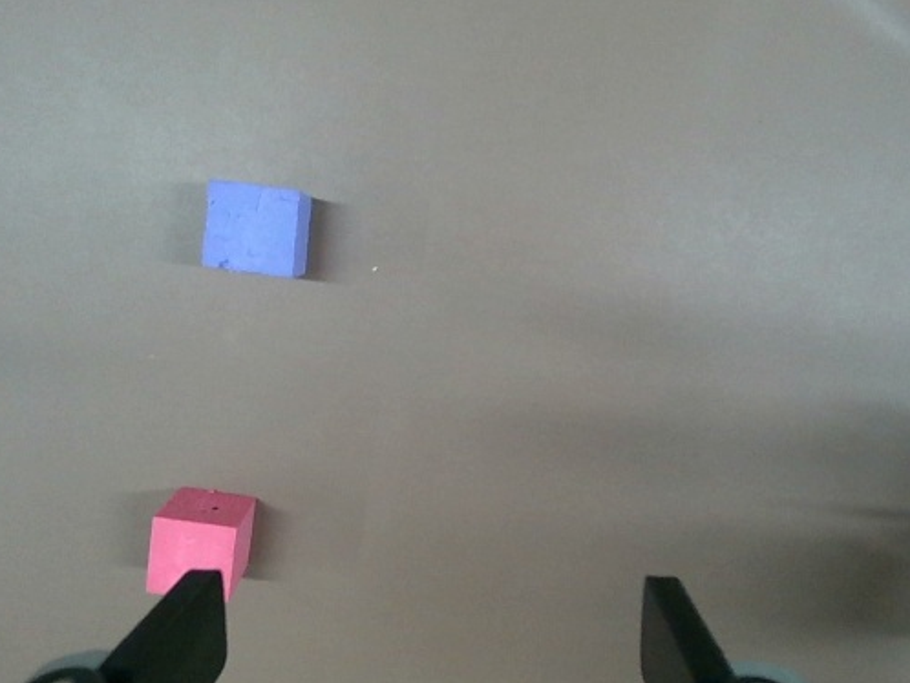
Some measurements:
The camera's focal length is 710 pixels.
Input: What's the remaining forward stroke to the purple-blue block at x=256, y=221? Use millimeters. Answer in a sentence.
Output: Ignoring sideways offset, the purple-blue block at x=256, y=221 is ahead of the fingertips along the approach axis by 323 millimeters.
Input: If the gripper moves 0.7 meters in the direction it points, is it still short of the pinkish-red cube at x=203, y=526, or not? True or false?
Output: False.
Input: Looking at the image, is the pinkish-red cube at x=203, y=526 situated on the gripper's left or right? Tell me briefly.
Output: The pinkish-red cube at x=203, y=526 lies to the gripper's left.
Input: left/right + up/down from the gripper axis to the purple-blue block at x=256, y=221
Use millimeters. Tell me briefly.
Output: Move 140 millimeters left and 119 millimeters up.
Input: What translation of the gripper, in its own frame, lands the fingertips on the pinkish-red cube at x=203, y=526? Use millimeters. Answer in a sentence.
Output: Move the gripper 187 millimeters left, 96 millimeters down and 333 millimeters forward.
